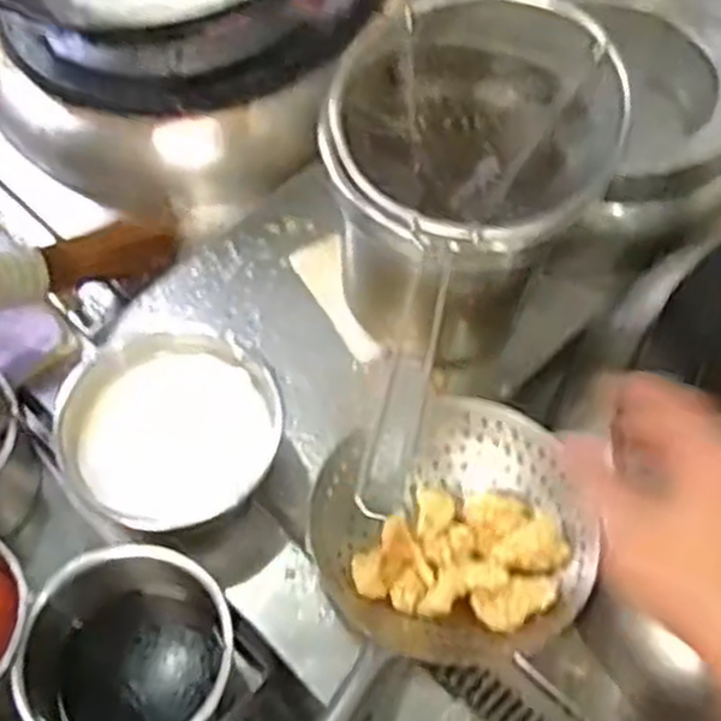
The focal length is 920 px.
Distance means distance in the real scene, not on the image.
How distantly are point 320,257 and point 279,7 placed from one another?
29.0 centimetres

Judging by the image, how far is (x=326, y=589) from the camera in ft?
2.464

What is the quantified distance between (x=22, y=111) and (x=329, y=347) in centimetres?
48.2

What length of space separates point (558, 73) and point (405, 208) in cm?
19.8

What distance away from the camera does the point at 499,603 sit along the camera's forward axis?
2.418 ft

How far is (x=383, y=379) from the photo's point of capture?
0.865 m

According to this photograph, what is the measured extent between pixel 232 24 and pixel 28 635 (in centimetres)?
67.5

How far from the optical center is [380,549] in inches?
30.15

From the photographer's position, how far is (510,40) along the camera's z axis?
2.644 feet

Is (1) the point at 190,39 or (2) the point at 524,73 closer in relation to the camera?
(2) the point at 524,73

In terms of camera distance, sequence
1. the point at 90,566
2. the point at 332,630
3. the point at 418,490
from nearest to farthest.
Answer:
the point at 90,566
the point at 332,630
the point at 418,490

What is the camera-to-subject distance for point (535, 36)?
80.2 cm

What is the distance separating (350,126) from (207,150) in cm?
30.7

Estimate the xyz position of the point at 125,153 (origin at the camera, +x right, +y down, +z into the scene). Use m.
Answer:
(-0.267, -0.233, 1.041)

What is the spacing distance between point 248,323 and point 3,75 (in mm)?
443

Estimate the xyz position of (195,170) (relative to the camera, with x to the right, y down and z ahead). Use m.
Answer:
(-0.186, -0.211, 1.032)

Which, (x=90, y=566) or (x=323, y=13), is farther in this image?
(x=323, y=13)

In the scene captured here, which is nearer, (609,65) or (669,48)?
(609,65)

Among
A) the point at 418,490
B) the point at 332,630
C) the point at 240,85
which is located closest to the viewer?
the point at 332,630

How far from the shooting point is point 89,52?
3.201 feet

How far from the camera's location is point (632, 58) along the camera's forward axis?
100.1 cm

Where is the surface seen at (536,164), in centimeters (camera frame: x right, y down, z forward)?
(14.3, -16.0, 77.6)

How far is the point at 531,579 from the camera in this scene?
0.739 meters
